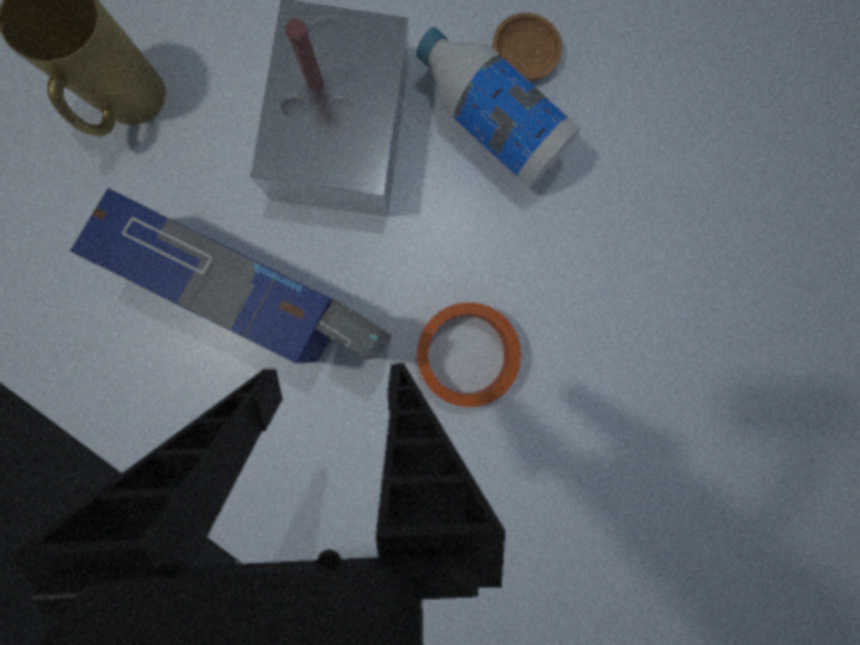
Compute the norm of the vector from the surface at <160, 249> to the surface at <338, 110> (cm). about 19 centimetres
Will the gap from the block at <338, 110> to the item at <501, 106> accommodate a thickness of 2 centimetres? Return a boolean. false
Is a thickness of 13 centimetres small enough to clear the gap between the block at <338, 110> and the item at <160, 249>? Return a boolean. false
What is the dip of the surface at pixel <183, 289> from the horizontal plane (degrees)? about 0°
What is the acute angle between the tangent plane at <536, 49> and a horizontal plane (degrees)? about 1°
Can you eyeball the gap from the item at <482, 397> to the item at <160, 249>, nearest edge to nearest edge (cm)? about 8 centimetres
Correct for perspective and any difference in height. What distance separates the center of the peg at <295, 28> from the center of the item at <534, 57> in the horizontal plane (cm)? about 22 centimetres
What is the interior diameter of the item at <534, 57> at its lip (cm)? about 6 centimetres
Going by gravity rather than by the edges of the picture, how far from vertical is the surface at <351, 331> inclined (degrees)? about 90°
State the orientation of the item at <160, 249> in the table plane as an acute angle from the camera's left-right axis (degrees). about 26°
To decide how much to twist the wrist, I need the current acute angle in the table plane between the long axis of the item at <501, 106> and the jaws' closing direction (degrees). about 46°
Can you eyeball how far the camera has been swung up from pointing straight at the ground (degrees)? about 5°
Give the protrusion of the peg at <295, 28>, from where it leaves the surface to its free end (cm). about 6 centimetres
